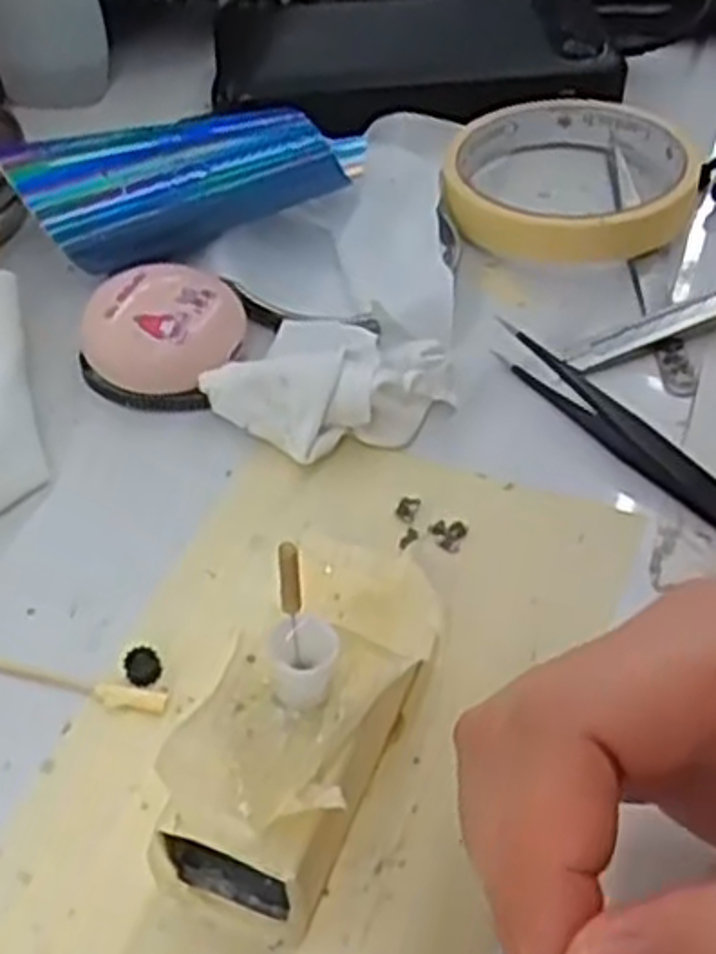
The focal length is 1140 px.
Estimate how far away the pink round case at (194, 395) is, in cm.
34.7
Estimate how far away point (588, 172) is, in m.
0.39
